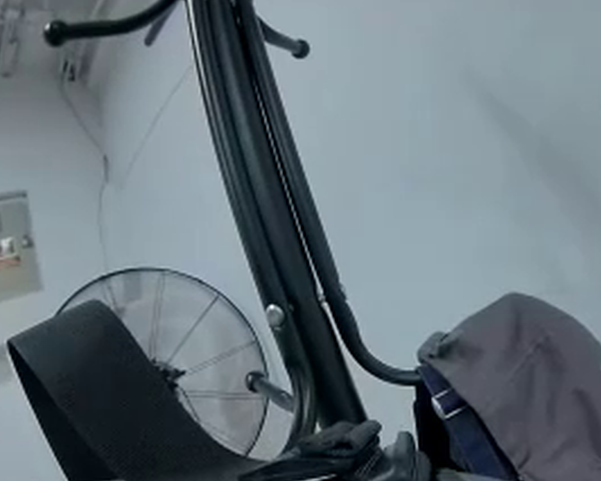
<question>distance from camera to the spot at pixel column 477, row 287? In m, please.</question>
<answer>Approx. 0.656 metres.</answer>
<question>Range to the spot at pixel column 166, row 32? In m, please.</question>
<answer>Approx. 1.595 metres.</answer>
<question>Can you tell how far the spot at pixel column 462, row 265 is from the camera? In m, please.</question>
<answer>Approx. 0.680 metres.</answer>
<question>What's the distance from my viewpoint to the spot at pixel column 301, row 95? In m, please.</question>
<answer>Approx. 0.979 metres.</answer>
